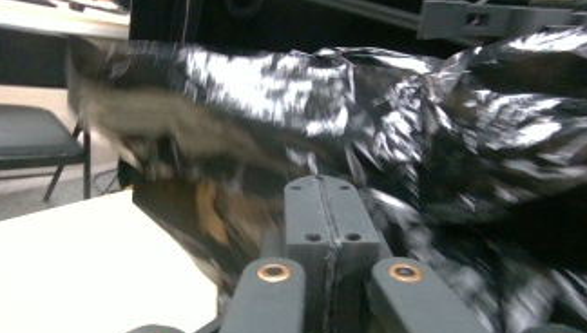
Query: Figure out whether pixel <182, 31> or pixel <325, 270> is nearer the camera.
Result: pixel <325, 270>
Query: What's the depth of pixel <165, 11> in this frame? I need it in feet. Just the number.
Result: 4.7
Query: How distant is pixel <182, 31> from pixel <519, 174>? I need it in feet. Just the number.
Result: 5.1
Query: Is distance camera to pixel <96, 158> smaller than 2.8 ft? Return a boolean.
Result: False
Query: From the camera's viewpoint, is pixel <24, 8> closer in than pixel <519, 174>? Return a boolean.
Result: False
Query: Let me know whether pixel <439, 17> is farther from the camera than 2 ft. Return a boolean.
Result: False
Query: How much is the distance from pixel <165, 11> to pixel <24, 8>? I need it in feet. Just the number.
Result: 1.6
